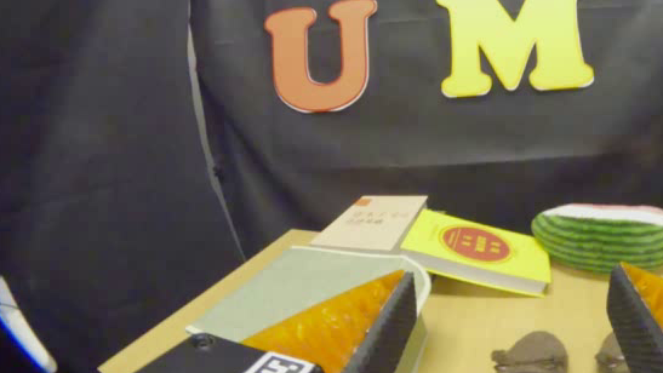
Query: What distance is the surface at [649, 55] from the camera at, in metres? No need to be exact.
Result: approx. 0.62 metres
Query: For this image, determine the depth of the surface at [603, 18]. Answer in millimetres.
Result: approx. 658 millimetres
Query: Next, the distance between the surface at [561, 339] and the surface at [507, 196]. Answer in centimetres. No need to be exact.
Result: approx. 49 centimetres
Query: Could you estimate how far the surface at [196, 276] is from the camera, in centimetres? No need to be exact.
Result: approx. 117 centimetres
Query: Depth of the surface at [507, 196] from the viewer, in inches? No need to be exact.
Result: approx. 35 inches
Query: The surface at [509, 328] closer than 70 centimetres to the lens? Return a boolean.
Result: true
